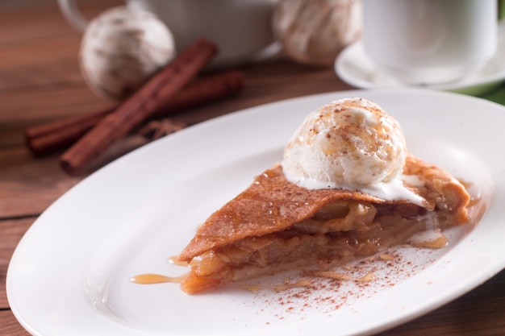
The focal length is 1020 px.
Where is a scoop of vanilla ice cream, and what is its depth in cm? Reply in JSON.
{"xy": [345, 147], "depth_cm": 41.6}
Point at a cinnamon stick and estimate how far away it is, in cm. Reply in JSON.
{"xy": [177, 104], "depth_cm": 59.5}
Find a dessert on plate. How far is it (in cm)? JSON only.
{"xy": [326, 202], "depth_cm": 41.1}
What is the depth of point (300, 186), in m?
0.427
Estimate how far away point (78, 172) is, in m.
0.528
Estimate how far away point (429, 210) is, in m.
0.424
